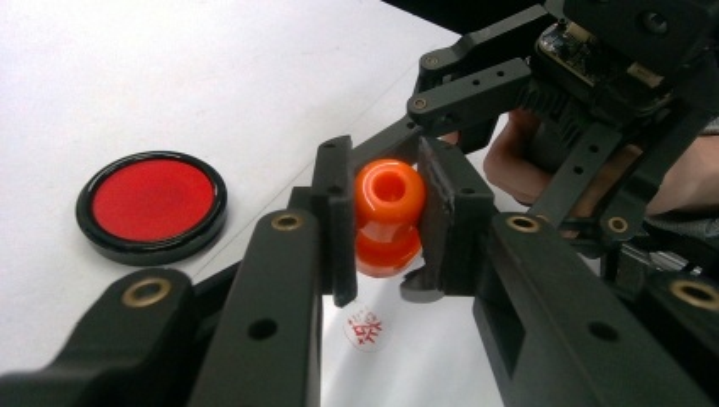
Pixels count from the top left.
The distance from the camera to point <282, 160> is 24 cm.
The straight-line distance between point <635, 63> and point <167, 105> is 26 cm.
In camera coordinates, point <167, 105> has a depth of 25 cm.
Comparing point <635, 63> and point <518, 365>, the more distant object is point <635, 63>.
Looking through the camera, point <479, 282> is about 8 cm away.
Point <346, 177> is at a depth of 8 cm.
